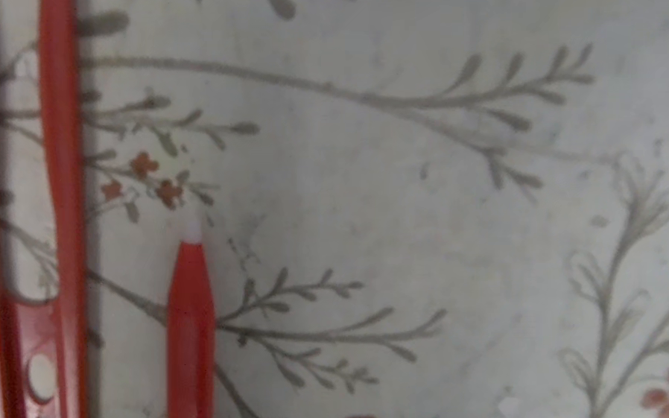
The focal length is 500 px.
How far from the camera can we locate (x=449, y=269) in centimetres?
9.5

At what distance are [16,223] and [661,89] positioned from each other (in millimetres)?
106

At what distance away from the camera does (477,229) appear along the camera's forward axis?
0.310ft

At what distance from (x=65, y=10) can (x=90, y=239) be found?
0.105 feet

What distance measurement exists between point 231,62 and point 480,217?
4.9 centimetres

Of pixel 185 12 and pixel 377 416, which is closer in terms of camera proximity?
pixel 185 12

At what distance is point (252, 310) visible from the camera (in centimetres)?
8.5

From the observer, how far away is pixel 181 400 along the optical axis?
0.269ft

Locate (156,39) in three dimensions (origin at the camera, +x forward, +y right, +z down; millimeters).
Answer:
(72, -27, -24)

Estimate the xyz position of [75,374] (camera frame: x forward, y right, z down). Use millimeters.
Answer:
(76, -44, 26)

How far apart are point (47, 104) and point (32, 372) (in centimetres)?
4.3

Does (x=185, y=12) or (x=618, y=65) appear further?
(x=618, y=65)

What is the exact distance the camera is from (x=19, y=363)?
7.4cm

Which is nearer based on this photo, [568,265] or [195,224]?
[195,224]

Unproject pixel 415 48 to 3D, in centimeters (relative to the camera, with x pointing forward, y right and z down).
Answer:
(8.5, 1.1, -2.3)

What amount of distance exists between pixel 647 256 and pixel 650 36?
0.114ft

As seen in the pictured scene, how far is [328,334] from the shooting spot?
0.297 ft

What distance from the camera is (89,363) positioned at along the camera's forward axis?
78 mm

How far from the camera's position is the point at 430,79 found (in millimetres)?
87

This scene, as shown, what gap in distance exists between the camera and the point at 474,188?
93 mm

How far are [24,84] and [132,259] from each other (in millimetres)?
30
